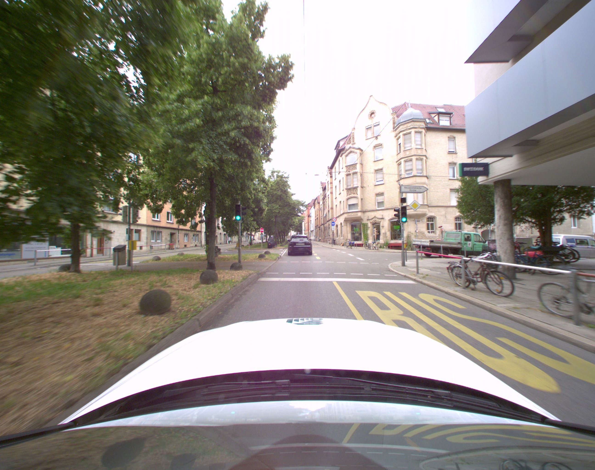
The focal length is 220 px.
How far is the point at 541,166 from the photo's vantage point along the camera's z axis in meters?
6.20

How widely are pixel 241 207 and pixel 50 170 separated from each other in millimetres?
7695

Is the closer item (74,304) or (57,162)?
(57,162)

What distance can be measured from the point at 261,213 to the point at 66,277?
9.18 meters

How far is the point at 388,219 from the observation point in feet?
94.9

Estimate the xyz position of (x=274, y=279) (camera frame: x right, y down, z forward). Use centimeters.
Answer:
(-96, 158, 778)

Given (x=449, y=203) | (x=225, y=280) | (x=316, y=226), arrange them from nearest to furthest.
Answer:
(x=225, y=280), (x=449, y=203), (x=316, y=226)

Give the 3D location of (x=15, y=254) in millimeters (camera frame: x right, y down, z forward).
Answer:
(-18431, 1335, 14321)

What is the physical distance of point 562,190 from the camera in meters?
9.73

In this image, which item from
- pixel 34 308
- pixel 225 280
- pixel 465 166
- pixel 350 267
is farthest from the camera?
pixel 350 267

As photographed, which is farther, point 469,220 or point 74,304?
point 469,220

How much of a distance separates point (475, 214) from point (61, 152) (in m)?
15.9

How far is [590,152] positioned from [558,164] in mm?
890

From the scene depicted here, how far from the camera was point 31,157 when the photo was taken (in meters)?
3.75

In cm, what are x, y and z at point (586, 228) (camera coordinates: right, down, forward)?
(3890, -65, 3036)

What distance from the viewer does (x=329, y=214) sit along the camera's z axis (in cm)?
4822

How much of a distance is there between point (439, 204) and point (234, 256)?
25663mm

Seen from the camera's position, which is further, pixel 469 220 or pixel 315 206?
pixel 315 206

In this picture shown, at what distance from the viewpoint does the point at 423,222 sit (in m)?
27.3

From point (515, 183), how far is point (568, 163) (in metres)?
2.09

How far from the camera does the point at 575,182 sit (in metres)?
8.21

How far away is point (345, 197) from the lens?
106 feet

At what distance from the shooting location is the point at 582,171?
6.80m
